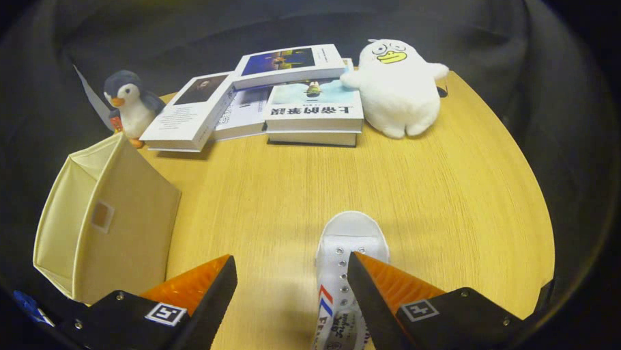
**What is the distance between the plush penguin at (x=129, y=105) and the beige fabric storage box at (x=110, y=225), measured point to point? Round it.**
~38 cm

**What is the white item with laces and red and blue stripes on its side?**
It is a white lace-up shoe.

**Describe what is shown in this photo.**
A light wooden table holds several books, two plush toys, a beige storage box and a white shoe. Dark fabric surrounds the table, and the black and orange fingers of a gripper reach in from the bottom edge.

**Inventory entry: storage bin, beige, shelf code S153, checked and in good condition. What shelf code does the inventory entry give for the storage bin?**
S153

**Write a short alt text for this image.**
Gripper over a table with books, toys and a shoe

